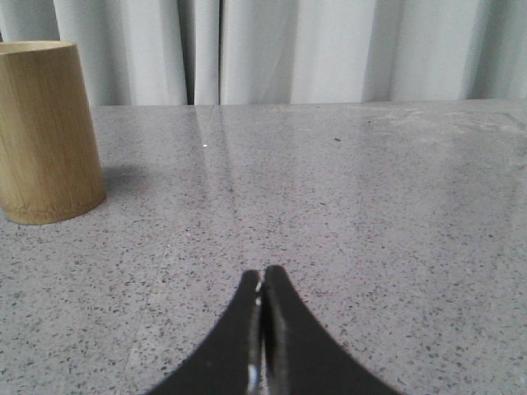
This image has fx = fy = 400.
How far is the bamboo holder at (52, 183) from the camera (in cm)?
32.0
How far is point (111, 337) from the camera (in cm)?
21.2
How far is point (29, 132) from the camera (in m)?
0.284
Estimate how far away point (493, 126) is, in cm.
54.1
